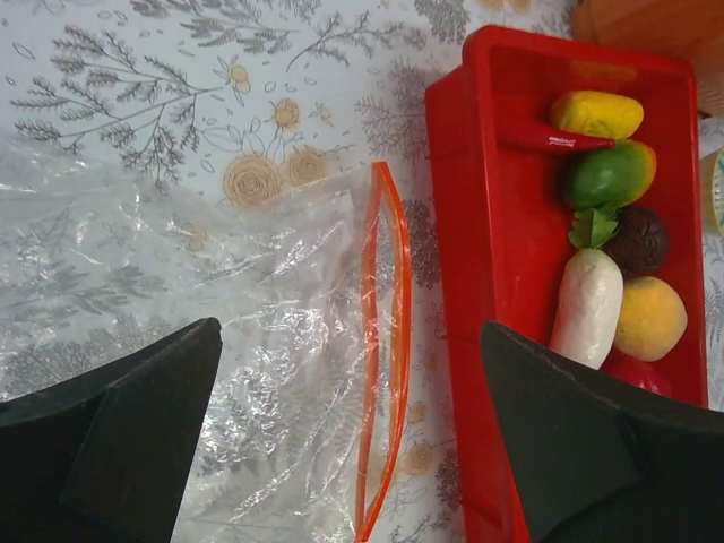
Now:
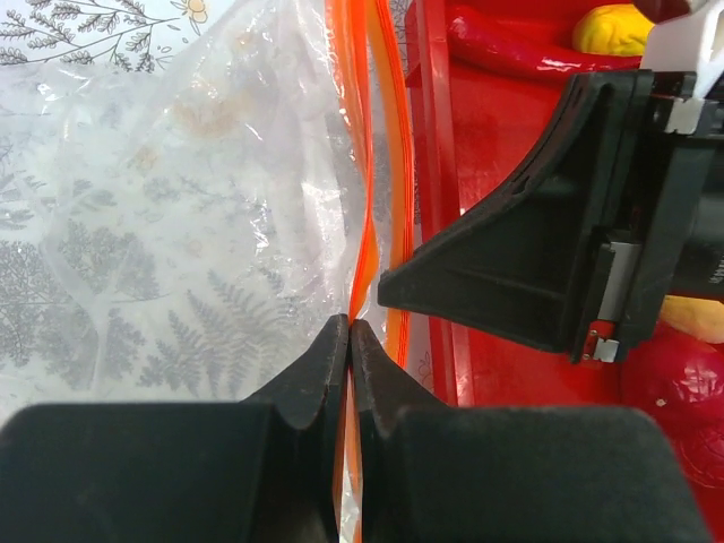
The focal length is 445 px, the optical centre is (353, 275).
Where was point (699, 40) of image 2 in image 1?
out of view
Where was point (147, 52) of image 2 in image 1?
[192, 124]
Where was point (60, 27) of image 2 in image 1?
[96, 97]
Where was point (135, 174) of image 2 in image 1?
[185, 257]
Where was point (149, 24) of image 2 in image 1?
[193, 94]
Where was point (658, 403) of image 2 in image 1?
hidden
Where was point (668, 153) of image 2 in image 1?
moved
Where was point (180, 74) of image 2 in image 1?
[226, 147]
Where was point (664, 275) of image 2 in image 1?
moved
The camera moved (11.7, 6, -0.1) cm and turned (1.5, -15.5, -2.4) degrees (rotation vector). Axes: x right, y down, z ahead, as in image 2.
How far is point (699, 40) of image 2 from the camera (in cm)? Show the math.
Same point in image 1: out of view, so can't triangulate
Depth by eye ≈ 13.1 cm
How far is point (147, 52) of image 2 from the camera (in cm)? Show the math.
Same point in image 1: (192, 124)
Lens distortion: small
With the camera's turn undone = (192, 124) rotated by (-1.5, 15.5, 2.4) degrees = (325, 141)
Parallax in x = 325 - 147 = 178 px
Pixels from centre = 325 - 353 = -28 px
Depth = (focal length · move right - pixels from centre · move ahead) / parallax = (445 · 11.7 - (-28) · (-0.1)) / 178 = (5206.5 - 2.8) / 178 = 5203.7 / 178 = 29.2 cm
